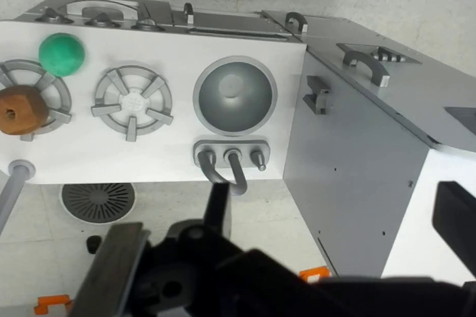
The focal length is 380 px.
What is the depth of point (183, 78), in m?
0.670
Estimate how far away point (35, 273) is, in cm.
135.9
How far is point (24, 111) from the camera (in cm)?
56.2
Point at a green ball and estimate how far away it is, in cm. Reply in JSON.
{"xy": [61, 54], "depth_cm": 55.2}
